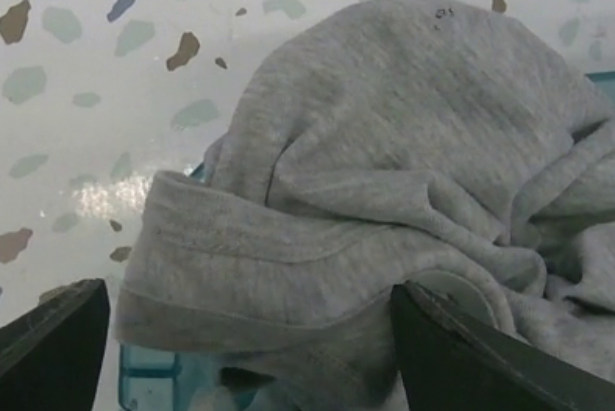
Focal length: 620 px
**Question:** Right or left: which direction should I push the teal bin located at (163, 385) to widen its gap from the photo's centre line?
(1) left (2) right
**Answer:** (1) left

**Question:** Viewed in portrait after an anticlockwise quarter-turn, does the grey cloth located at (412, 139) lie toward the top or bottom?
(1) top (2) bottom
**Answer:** (1) top

